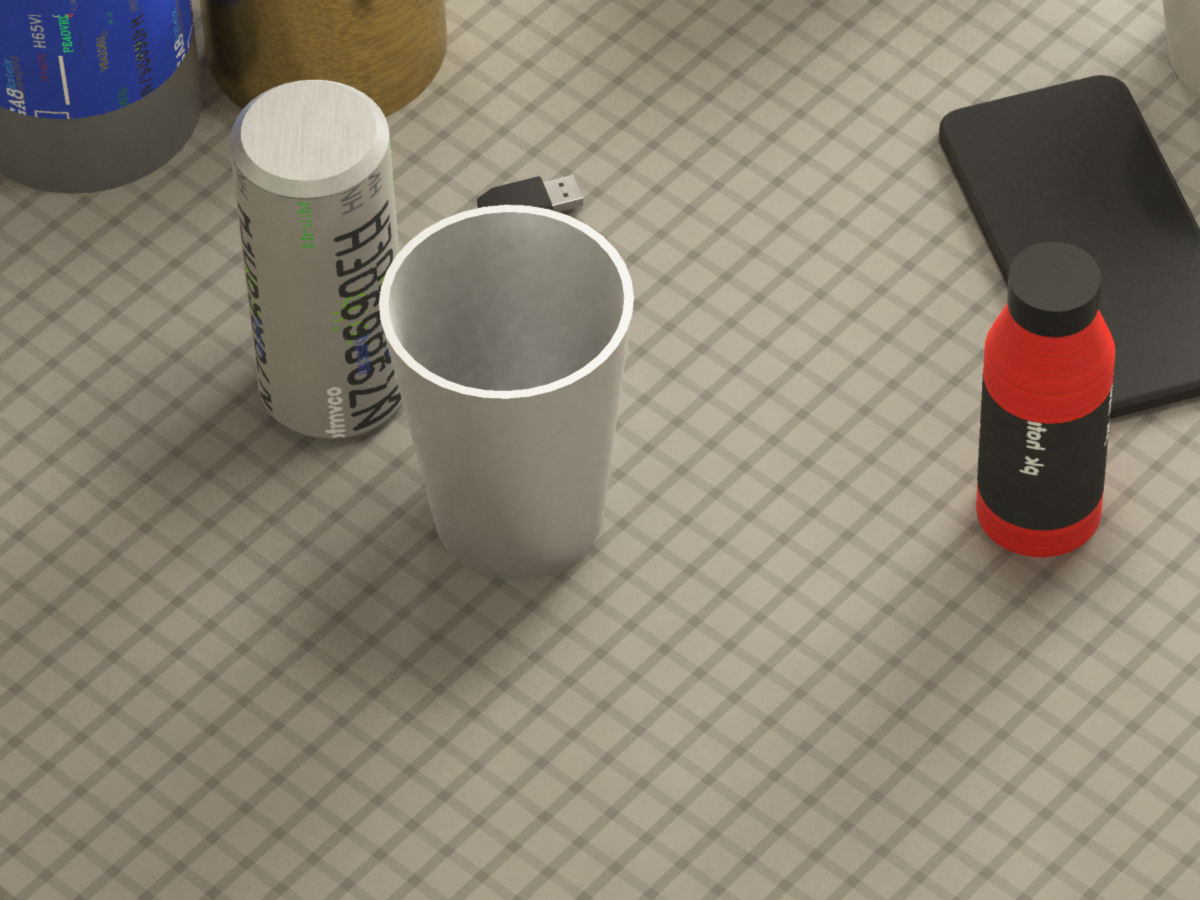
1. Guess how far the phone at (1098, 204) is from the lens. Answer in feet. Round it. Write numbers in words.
six feet
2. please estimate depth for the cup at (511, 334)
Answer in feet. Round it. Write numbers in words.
six feet
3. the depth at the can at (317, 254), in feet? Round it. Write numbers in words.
six feet
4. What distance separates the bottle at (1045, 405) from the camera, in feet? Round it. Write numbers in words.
five feet
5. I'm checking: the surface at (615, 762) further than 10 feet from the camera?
no
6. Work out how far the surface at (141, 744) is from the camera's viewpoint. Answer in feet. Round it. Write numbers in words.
six feet
